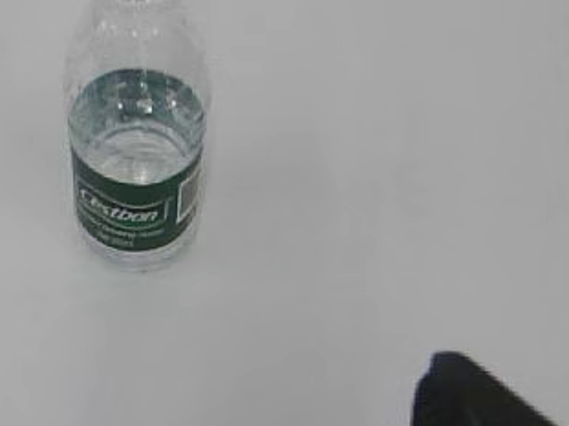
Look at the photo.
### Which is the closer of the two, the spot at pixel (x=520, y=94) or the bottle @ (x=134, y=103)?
bottle @ (x=134, y=103)

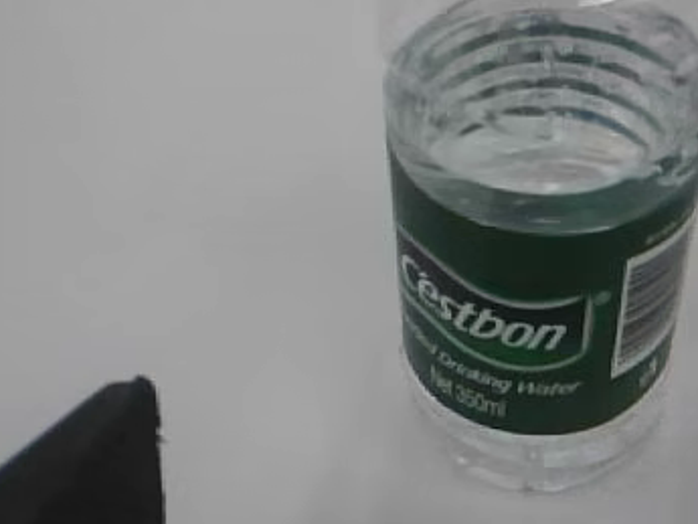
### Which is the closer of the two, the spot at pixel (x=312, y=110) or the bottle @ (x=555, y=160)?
bottle @ (x=555, y=160)

